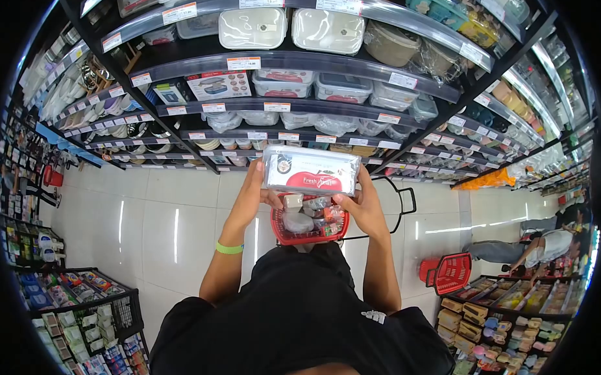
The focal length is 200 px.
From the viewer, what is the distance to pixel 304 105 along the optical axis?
667mm

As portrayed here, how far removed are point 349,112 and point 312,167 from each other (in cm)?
45.9

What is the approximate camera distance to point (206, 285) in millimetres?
360

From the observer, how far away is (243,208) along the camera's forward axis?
35.8cm

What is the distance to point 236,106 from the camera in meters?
0.706

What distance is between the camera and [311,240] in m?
1.244

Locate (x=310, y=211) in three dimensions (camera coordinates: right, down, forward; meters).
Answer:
(0.062, 0.155, 1.288)

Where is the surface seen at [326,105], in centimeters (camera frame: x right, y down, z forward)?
(9.1, -29.2, 66.6)

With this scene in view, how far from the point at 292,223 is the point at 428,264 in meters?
1.369

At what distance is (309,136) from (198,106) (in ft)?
1.703

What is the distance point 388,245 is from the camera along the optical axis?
363 mm

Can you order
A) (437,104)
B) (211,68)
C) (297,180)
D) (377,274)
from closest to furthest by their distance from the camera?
(297,180)
(377,274)
(211,68)
(437,104)

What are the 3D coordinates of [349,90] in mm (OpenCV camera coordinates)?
(169, -331, 612)

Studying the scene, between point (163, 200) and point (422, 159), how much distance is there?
2198 millimetres

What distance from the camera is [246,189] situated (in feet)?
1.200

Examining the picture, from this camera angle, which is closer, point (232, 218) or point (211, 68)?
point (232, 218)

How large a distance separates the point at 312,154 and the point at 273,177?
0.077 meters

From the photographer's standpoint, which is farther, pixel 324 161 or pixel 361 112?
pixel 361 112

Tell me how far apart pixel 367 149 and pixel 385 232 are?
0.832 m

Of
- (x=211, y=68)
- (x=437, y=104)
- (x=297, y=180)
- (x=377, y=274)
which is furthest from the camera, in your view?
(x=437, y=104)

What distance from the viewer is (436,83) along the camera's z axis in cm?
43.7

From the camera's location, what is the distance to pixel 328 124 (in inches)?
32.01

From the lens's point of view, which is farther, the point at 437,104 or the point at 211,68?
the point at 437,104
